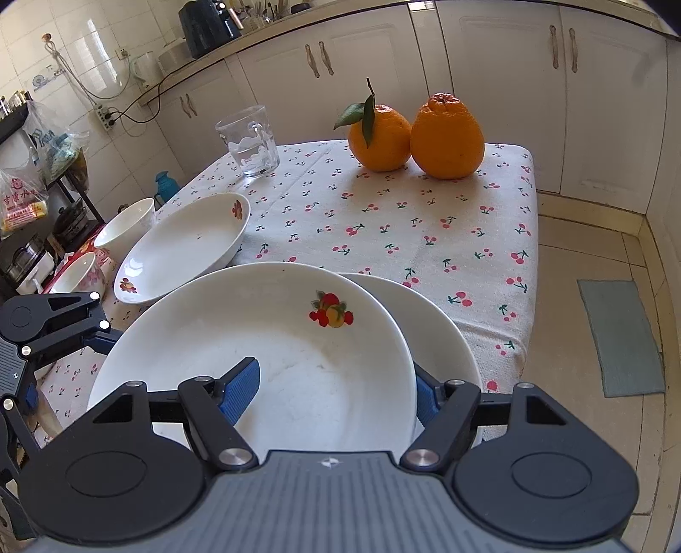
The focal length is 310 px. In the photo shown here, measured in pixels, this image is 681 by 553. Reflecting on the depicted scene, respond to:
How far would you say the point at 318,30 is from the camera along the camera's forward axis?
821mm

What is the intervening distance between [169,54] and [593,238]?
6.919 ft

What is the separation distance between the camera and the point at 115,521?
3.3 cm

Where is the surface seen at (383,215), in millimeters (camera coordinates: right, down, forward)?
(51, -73, 294)

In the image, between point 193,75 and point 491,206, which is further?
point 193,75

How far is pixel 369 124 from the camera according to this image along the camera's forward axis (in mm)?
297

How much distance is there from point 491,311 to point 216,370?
177 millimetres

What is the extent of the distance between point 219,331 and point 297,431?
7.9cm

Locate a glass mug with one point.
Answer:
(251, 141)

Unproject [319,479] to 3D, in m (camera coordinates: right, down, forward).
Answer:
(-0.002, 0.034, 0.050)

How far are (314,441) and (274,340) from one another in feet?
0.21

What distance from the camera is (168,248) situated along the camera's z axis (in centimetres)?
36.7

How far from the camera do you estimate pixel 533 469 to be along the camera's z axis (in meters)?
0.05

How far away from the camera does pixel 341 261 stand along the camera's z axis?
266 millimetres

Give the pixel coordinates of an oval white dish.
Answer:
(183, 255)

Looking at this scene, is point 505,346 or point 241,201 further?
point 241,201

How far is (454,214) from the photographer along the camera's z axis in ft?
0.88

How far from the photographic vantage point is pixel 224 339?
180 millimetres

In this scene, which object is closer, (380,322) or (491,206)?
(380,322)
